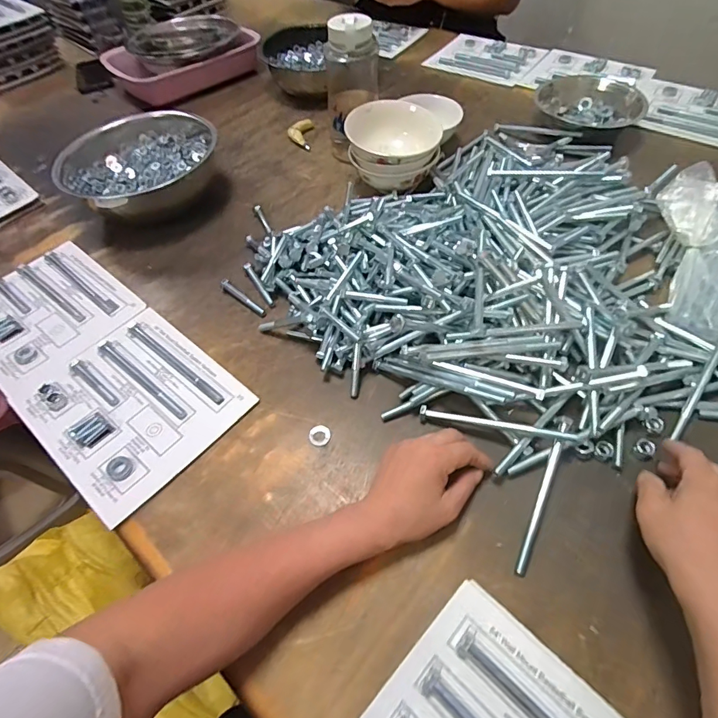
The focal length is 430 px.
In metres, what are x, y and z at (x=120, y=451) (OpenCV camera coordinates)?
(-0.255, 0.099, 0.459)

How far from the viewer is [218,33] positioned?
3.369ft

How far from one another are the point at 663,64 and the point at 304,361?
6.095ft

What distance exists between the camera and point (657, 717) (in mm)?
320

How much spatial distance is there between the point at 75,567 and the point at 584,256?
103.6 cm

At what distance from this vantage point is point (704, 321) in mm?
490

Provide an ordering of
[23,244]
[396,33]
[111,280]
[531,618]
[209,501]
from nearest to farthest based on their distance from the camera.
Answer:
[531,618], [209,501], [111,280], [23,244], [396,33]

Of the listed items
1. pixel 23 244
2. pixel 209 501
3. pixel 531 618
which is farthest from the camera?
pixel 23 244

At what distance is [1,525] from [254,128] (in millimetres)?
1294

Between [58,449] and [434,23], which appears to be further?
[434,23]

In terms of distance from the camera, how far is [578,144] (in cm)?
76.1

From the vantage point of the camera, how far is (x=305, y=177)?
0.775 metres

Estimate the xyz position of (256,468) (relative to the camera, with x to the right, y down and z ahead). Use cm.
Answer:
(-10.8, 11.5, 45.1)

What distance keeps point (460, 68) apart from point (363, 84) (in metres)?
0.417

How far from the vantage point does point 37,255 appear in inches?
26.37

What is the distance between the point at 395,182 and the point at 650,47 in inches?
62.48

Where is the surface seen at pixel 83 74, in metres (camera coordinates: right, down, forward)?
(-0.840, -0.867, 1.309)

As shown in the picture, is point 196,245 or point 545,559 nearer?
point 545,559

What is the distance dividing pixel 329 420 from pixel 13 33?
1398mm

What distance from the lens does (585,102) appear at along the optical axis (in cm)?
84.4

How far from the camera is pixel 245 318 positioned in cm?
57.4

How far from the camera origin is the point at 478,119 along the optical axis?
0.883m

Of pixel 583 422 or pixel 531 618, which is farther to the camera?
pixel 583 422
